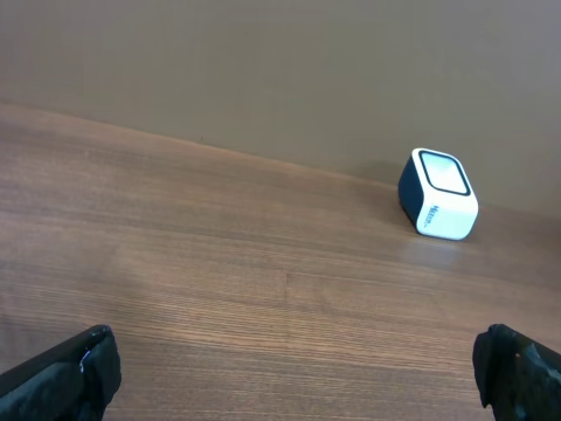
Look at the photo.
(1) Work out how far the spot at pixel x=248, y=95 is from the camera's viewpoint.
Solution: about 22.8 inches
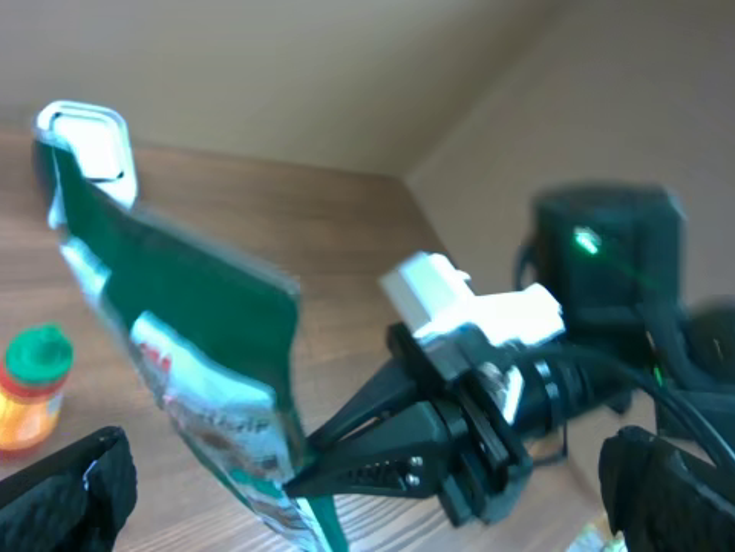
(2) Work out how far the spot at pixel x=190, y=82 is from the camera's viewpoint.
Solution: about 26.6 inches
